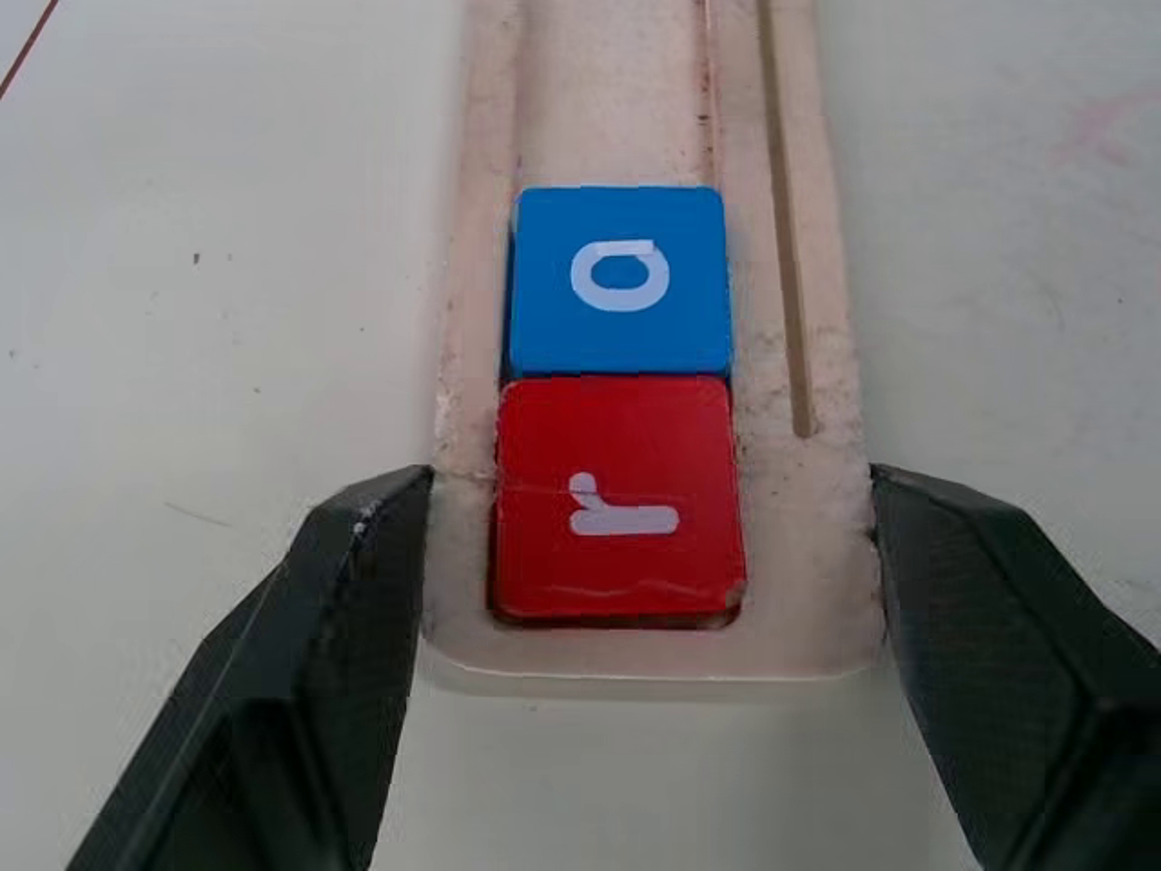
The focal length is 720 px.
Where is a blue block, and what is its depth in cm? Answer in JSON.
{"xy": [619, 271], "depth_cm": 9.9}
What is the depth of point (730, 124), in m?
0.115
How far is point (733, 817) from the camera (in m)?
0.090
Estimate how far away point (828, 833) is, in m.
0.088
